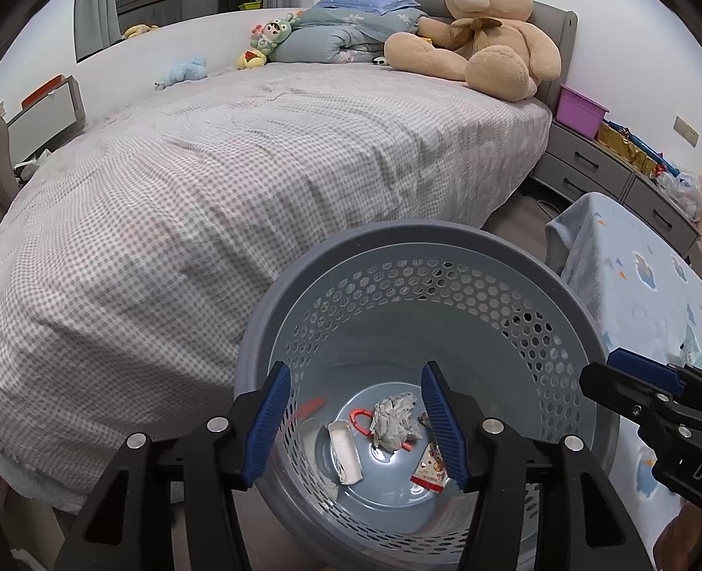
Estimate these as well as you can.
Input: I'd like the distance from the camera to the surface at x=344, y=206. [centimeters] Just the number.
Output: 29.8
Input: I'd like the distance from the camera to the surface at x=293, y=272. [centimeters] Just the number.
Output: 19.1
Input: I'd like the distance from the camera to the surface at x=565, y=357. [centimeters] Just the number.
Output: 19.1
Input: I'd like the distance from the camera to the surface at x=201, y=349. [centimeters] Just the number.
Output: 22.8
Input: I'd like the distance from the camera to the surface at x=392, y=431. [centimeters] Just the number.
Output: 32.8
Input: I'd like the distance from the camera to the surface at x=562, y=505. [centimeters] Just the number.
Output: 3.9
